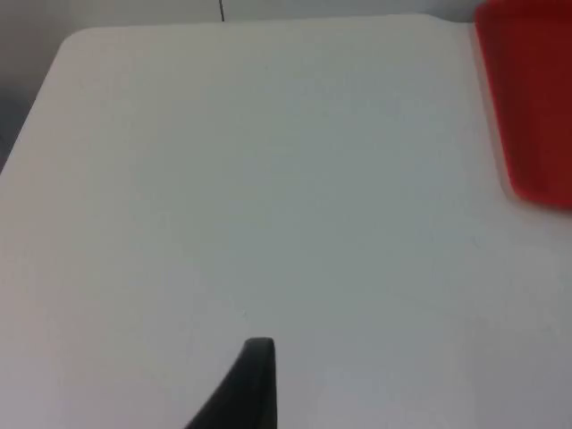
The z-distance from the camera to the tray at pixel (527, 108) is 59.7 cm.
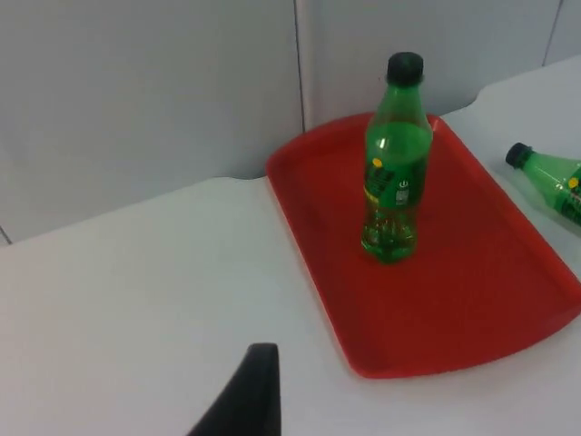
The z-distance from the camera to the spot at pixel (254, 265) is 63.2 cm.
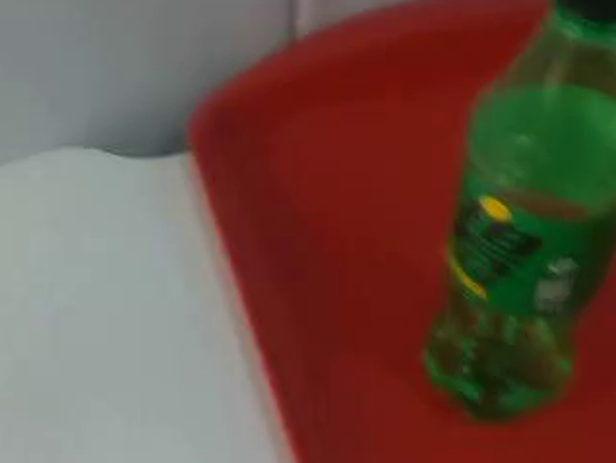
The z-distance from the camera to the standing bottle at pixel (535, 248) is 40.7 cm.
